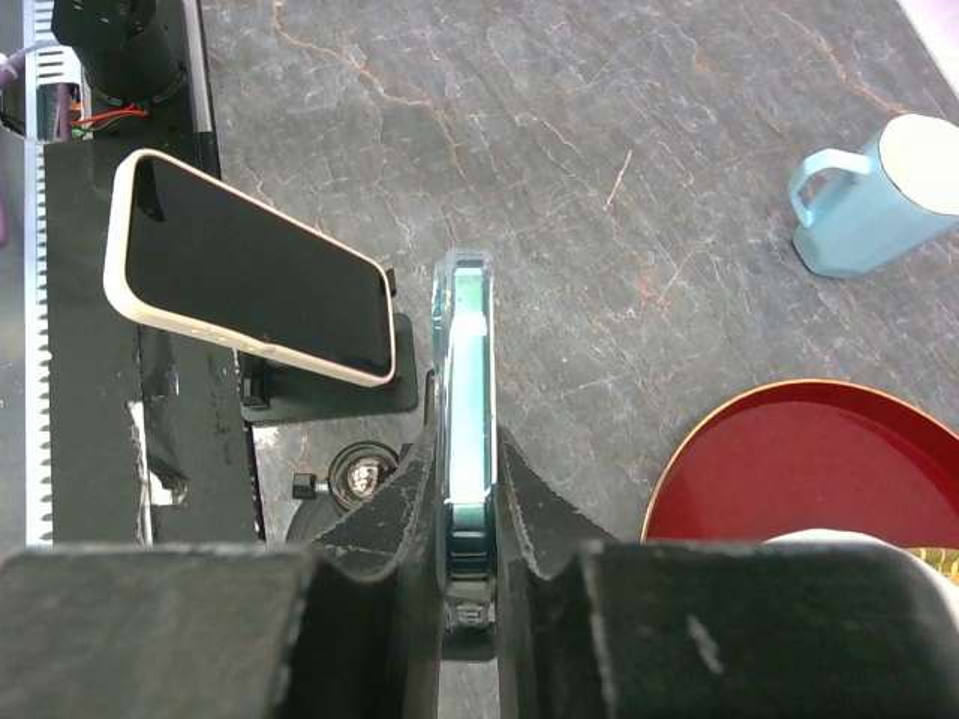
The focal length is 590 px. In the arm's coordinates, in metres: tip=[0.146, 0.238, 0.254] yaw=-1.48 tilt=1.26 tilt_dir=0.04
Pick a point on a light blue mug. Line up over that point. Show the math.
Light blue mug: at (890, 201)
Spot straight below the gripper: (469, 442)
Offset right in the image ≈ 0.301 m
Offset up in the image ≈ 0.204 m
Image right, in the arm's axes = (cos(yaw), sin(yaw)) = (cos(-1.48), sin(-1.48)) = (0.091, -0.996)
Image up, in the arm's axes = (-sin(yaw), cos(yaw)) = (0.996, 0.091)
Move = offset right × image right + offset up × image up = 0.301 × (0.091, -0.996) + 0.204 × (0.996, 0.091) = (0.231, -0.281) m
New position = tip + move = (0.146, 0.238) + (0.231, -0.281) = (0.377, -0.043) m
Distance to move = √(0.231² + (-0.281)²) = 0.364 m
Lined up before the move (within 0.02 m)? 0.364 ≥ 0.02, so no
